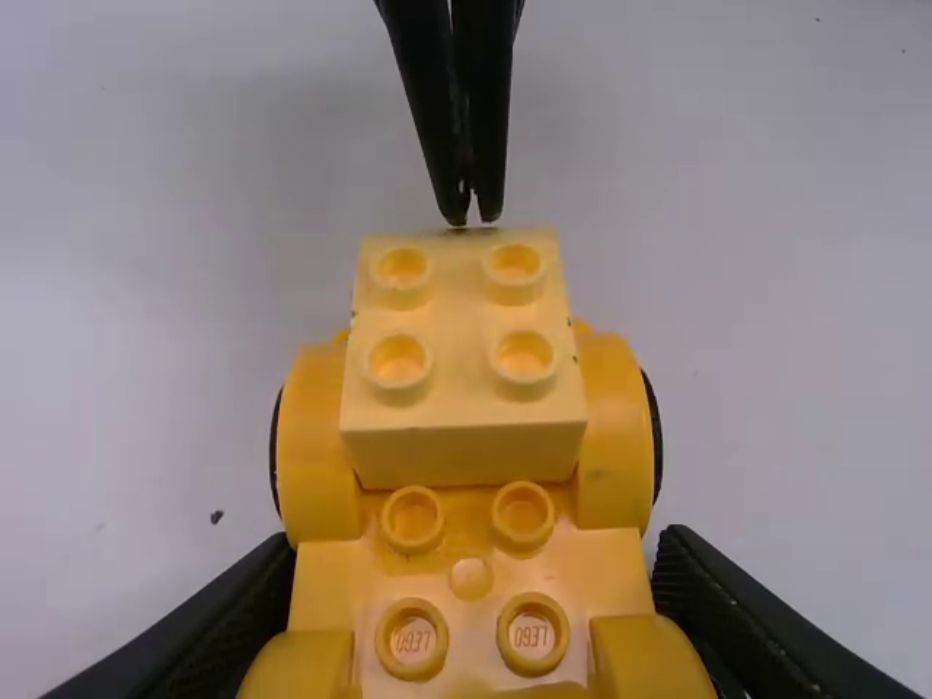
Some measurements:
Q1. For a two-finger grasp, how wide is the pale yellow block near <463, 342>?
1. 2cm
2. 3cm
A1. 2

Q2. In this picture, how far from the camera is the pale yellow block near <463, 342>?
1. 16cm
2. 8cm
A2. 2

